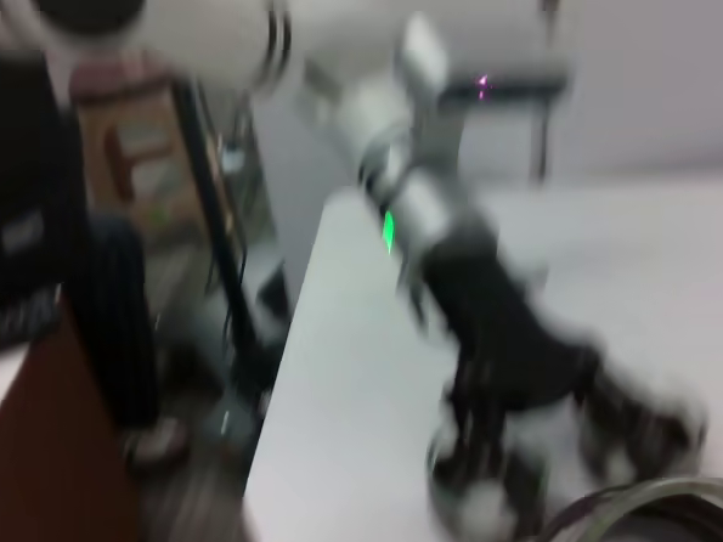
From the lens, pixel (x=507, y=152) is about 753 millimetres away.
Between pixel (x=554, y=159) and pixel (x=684, y=368), the one more in the foreground is pixel (x=684, y=368).
The z-distance from the camera to pixel (x=298, y=452) is 511 millimetres.
The z-distance from the camera to pixel (x=497, y=380) is 390 millimetres.
